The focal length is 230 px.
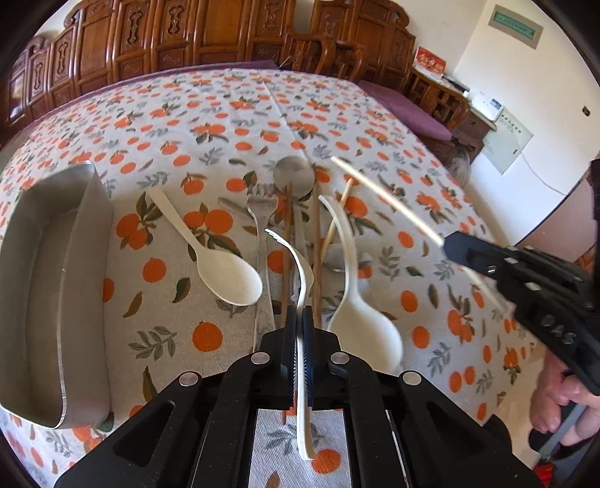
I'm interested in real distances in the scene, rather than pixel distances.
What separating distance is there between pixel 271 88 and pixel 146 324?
46.4 centimetres

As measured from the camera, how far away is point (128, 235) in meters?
0.160

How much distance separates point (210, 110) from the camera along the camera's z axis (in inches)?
11.38

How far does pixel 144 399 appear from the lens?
0.340ft

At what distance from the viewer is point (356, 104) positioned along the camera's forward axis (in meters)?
0.425

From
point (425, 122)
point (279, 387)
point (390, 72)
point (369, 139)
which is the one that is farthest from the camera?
point (390, 72)

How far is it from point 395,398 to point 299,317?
0.063 metres

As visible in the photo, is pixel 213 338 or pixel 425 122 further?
pixel 425 122

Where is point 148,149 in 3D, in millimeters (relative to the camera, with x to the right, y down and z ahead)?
(-188, -131, 220)

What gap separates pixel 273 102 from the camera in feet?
1.114

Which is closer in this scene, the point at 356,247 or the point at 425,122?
the point at 356,247

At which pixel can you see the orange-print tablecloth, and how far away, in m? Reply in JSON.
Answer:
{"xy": [210, 124], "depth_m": 0.267}

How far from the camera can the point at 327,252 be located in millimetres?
194

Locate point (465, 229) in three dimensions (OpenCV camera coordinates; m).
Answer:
(0.245, -0.039, 0.274)

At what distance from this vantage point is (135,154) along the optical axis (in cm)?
21.2

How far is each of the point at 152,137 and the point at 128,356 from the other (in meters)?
0.267

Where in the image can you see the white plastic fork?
[305, 280]

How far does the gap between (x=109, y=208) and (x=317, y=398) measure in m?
0.222

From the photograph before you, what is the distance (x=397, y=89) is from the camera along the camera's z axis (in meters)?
1.099
